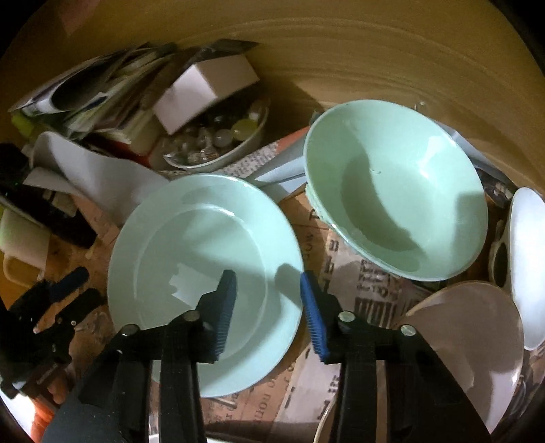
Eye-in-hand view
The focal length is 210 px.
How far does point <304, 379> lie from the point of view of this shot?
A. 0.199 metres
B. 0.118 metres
B. 0.118 metres
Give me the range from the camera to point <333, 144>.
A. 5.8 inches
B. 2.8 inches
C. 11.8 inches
A. 5.8 inches
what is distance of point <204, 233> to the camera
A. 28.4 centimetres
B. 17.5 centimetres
B. 17.5 centimetres
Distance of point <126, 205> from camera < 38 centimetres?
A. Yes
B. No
A. Yes
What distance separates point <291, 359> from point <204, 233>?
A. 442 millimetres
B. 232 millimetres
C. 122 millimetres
C. 122 millimetres
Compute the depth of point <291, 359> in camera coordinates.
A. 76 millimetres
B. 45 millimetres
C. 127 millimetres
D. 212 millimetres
C. 127 millimetres
